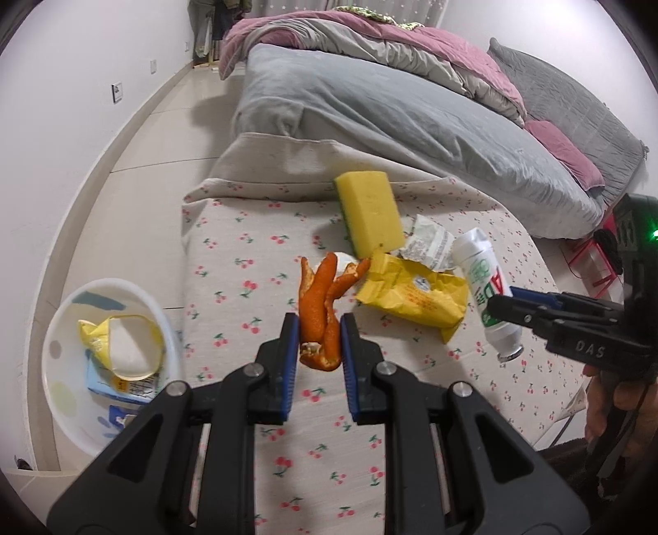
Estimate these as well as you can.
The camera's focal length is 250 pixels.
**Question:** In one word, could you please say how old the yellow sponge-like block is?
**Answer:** Unknown

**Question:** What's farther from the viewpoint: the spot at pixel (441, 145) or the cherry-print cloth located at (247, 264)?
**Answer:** The spot at pixel (441, 145).

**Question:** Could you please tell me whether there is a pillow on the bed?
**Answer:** Yes, there is a pillow on the bed.

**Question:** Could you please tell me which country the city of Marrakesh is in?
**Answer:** Marrakesh is in Morocco.

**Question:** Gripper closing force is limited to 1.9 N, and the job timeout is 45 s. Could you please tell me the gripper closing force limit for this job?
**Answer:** The gripper closing force is limited to 1.9 N.

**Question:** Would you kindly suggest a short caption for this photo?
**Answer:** Gripper tidying a cloth-covered table beside a bed

